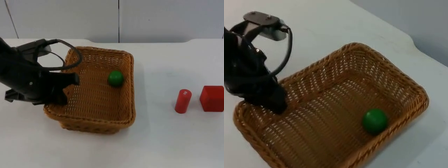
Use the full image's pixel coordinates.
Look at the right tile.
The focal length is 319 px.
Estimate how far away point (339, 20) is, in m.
0.817
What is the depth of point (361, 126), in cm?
58.5
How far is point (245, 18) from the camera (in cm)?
47.2
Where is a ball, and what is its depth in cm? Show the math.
Position in the image: (375, 120)
Edge pixels: (365, 129), (385, 113)
Size in the image = √((385 - 365)² + (129 - 113)²) = 26 px
True size ≈ 4.5 cm
Distance = focal length · true size / size in the image = 319 · 4.5 / 26 = 55.2 cm
